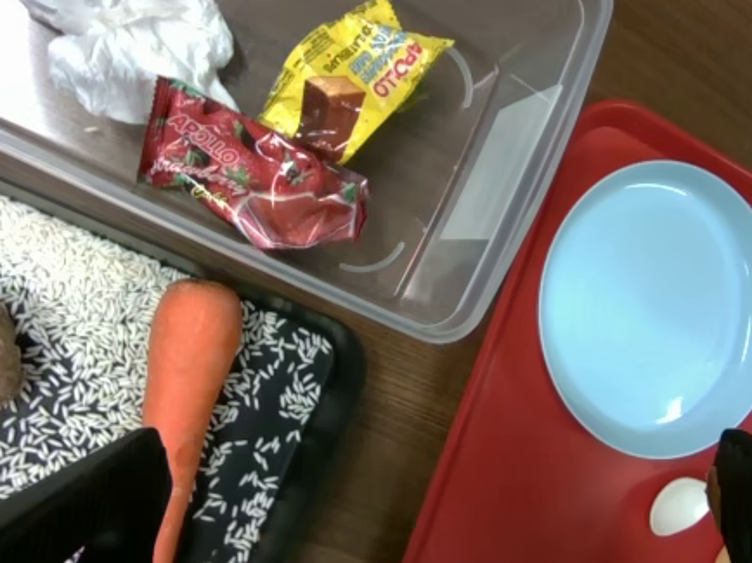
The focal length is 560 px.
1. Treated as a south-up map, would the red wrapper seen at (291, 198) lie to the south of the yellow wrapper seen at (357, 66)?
no
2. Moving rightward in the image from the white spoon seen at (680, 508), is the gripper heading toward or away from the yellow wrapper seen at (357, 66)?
away from
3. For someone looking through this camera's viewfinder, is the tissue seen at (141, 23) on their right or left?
left
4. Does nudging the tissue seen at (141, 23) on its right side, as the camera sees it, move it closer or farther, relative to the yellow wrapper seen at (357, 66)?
farther
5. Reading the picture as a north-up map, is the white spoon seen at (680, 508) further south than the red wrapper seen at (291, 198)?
yes
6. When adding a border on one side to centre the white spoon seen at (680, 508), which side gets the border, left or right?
right
